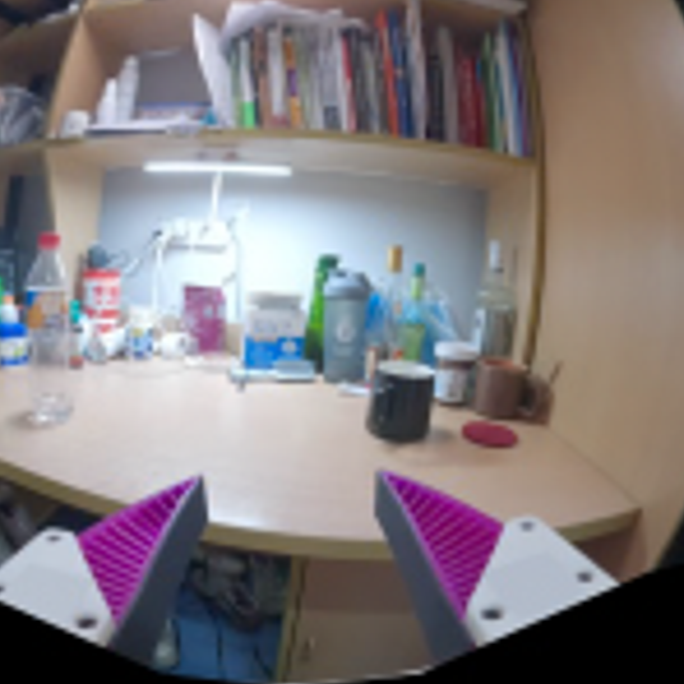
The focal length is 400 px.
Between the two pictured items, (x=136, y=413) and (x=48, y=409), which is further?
(x=136, y=413)

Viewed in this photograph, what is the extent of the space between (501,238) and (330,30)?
588 millimetres

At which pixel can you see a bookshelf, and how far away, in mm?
[284, 85], 647 mm

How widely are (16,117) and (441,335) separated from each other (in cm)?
112.4

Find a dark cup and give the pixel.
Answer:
[399,399]

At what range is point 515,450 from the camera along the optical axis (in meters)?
0.548

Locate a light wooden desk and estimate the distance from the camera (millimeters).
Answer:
(238, 455), 462 millimeters

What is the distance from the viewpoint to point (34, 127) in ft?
2.153

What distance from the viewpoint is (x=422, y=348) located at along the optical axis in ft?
2.821

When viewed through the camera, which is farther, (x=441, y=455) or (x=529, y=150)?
(x=529, y=150)

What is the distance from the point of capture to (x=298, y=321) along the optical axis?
2.814 ft

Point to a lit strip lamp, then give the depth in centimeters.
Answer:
[219,168], 73.3 centimeters

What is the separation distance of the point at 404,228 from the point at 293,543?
0.919m

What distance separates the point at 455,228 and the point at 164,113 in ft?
2.678

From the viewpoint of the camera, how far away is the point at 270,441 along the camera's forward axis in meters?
0.513

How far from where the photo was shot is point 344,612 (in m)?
0.509

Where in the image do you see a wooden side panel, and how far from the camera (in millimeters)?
(630, 224), 437 millimeters

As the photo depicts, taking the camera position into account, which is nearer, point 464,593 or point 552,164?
point 464,593

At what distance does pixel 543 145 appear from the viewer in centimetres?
65.1

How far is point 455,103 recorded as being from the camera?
0.663m

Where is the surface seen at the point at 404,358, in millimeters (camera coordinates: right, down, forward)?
(133, 35, 850)

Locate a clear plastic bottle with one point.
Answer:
[48,353]

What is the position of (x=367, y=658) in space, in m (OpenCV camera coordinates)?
(0.067, 0.570, 0.552)
